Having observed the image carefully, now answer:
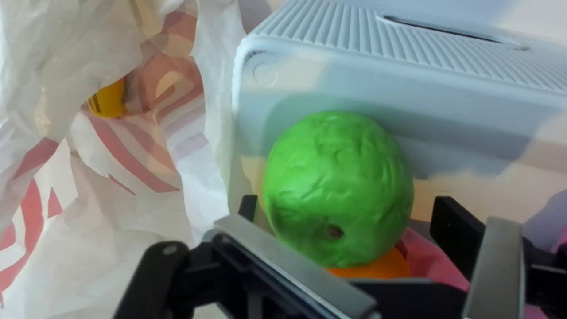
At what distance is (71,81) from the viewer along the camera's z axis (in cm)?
24.6

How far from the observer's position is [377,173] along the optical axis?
140 mm

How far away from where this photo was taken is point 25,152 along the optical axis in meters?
0.225

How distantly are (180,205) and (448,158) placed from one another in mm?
324

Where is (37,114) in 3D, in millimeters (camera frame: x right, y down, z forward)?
(-174, -33, 229)

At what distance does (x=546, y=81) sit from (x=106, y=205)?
43.7cm

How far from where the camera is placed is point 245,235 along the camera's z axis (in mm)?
107

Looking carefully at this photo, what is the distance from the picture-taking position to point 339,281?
84mm

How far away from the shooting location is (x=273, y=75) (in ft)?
0.575

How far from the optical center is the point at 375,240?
0.145 m

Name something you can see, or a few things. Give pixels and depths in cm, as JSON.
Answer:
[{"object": "green ball", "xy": [339, 177], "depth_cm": 13.8}]

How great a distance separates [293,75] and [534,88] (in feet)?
0.394

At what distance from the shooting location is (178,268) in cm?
9.6

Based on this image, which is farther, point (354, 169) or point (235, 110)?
point (235, 110)

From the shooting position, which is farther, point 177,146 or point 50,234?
point 50,234

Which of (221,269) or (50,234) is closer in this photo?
(221,269)

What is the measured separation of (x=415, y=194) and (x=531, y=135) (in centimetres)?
6.9

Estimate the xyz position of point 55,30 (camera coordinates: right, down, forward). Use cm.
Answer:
(-15.9, -9.1, 22.6)
